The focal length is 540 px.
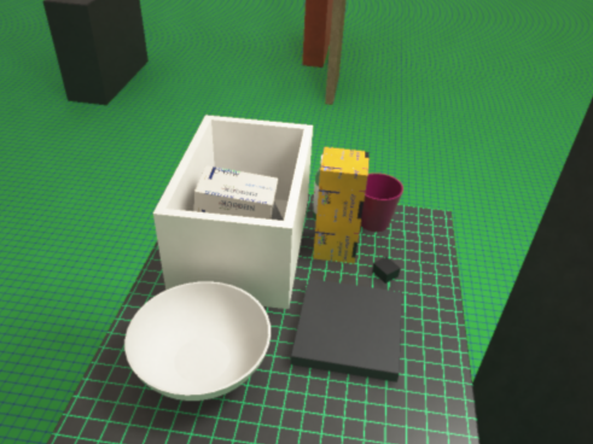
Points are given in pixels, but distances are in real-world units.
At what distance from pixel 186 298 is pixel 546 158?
86.06 inches

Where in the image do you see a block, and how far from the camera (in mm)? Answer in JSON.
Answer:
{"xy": [385, 269], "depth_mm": 912}

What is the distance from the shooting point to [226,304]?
82.1 centimetres

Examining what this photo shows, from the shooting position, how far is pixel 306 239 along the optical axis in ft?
3.277

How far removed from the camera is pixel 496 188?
228.1cm

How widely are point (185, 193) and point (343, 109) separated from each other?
204.1cm

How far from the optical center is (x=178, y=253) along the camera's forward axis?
2.673ft

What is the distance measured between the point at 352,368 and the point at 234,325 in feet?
0.616

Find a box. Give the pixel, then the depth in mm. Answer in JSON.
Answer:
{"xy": [349, 329], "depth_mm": 807}

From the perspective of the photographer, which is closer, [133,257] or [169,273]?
[169,273]

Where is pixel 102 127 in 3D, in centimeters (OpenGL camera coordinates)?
(-91.4, 44.6, -254.6)

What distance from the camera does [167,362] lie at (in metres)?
0.769

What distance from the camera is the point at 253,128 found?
3.255ft

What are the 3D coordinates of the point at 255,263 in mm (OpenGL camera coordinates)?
(-62, -63, -808)

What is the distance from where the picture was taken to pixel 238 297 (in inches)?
31.95

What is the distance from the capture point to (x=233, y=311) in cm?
81.7

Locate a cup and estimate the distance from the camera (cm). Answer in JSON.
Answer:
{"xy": [379, 209], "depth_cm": 97.7}

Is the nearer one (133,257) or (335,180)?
(335,180)

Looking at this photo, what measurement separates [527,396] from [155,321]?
0.727 m

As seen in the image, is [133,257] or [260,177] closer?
[260,177]
